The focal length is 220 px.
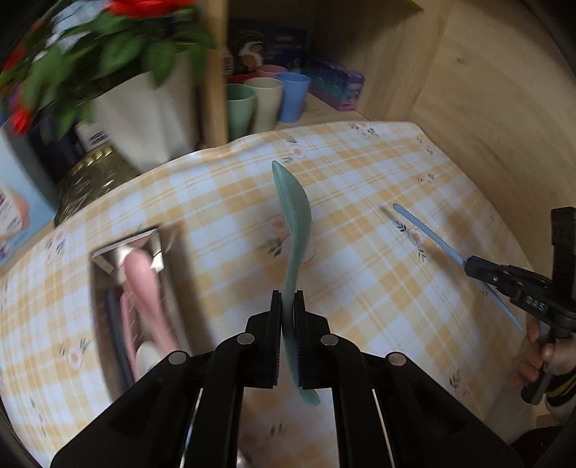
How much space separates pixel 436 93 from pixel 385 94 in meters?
0.157

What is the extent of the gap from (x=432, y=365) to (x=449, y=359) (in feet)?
0.101

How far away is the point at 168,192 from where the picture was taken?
262 millimetres

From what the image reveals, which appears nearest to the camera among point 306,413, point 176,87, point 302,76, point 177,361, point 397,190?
point 177,361

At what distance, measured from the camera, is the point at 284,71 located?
38.8 cm

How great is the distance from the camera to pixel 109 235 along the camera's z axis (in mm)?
223

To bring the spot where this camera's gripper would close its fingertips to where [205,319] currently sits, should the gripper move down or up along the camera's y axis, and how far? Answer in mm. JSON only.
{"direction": "down", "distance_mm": 42}

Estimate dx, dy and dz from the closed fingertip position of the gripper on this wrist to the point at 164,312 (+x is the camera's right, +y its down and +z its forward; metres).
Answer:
(-0.102, 0.026, 0.027)

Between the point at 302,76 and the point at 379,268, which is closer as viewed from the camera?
the point at 379,268

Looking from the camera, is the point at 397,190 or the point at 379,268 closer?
the point at 379,268

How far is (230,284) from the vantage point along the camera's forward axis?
21.6 centimetres

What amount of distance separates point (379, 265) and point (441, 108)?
0.501 meters

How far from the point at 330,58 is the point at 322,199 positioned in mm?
519

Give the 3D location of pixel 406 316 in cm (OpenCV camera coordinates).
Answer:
(13.8, 8.8, 21.6)

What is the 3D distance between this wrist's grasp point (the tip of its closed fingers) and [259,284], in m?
0.094

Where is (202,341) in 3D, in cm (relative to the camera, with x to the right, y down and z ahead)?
(-7.9, 9.6, 18.2)

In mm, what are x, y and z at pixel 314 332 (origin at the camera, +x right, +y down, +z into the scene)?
(11, 37, 82)

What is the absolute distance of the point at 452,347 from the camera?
197mm

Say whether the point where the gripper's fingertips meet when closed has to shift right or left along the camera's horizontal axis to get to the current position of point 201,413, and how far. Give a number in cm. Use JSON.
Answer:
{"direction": "left", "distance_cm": 2.2}

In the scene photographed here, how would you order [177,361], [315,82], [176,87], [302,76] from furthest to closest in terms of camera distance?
[315,82] → [302,76] → [176,87] → [177,361]

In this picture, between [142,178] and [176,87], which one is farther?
[142,178]

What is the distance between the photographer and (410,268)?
0.251 m

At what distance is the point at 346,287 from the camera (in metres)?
0.229

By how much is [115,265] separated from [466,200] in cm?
61.3

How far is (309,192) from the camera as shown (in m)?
0.296

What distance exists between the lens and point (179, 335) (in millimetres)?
148

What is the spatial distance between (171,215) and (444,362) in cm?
38.5
